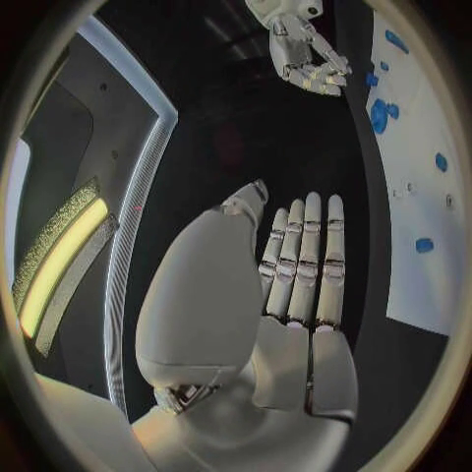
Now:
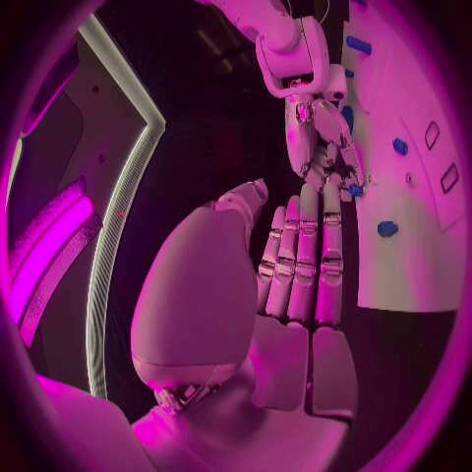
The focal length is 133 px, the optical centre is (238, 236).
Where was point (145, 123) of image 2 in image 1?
[156, 115]
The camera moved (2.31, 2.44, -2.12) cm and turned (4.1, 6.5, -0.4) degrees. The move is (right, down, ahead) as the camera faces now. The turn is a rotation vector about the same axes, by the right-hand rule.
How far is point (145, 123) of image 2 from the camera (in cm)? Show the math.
Match in image 1: (156, 115)
Lens distortion: too large to triangulate
Depth by eye ≈ 128.6 cm
